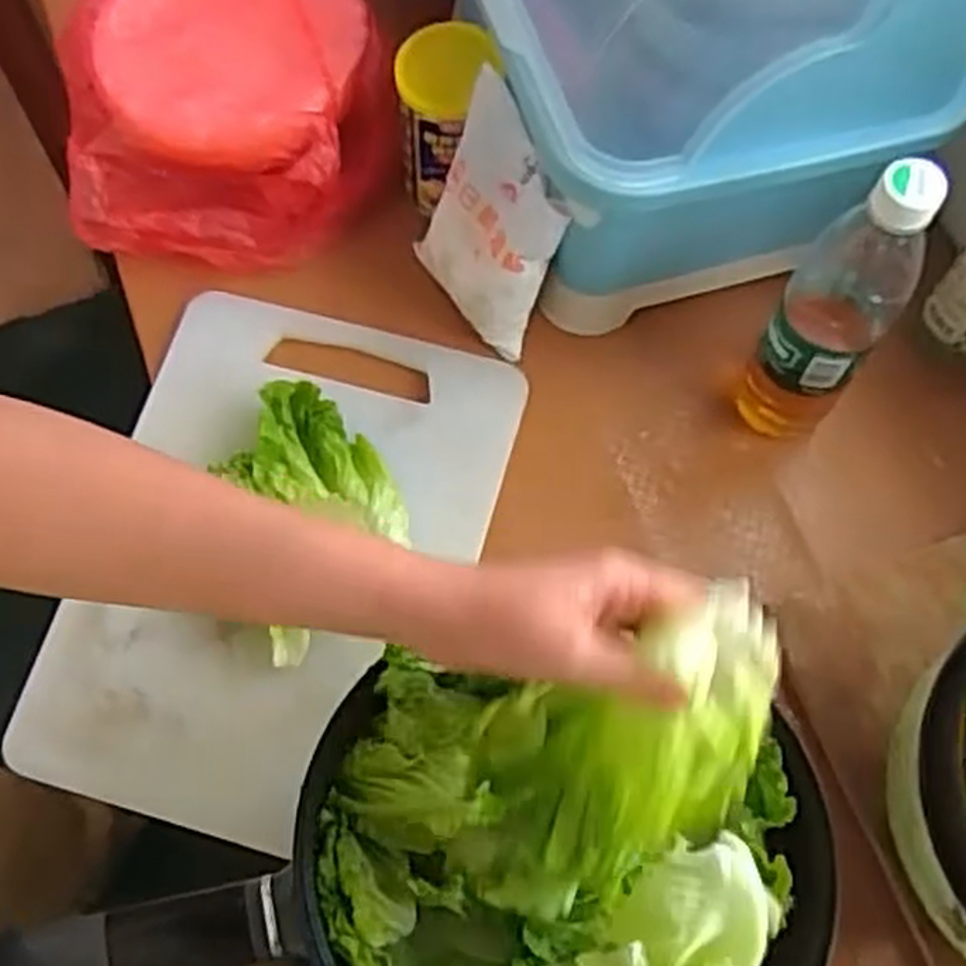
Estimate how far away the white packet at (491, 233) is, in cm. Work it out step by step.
Edges: (486, 66), (515, 362)
True size ≈ 20.5 cm
Apparent size = √((515 - 486)² + (362 - 66)²) = 297 px
Focal length ≈ 1030 px
Depth = focal length × true size / apparent size = 1030 × 20.5 / 297 = 71.1 cm
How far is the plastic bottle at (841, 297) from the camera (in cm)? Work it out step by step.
Edges: (937, 163), (748, 428)
True size ≈ 20.1 cm
Apparent size = √((937 - 748)² + (428 - 163)²) = 325 px
Depth = focal length × true size / apparent size = 1030 × 20.1 / 325 = 63.7 cm
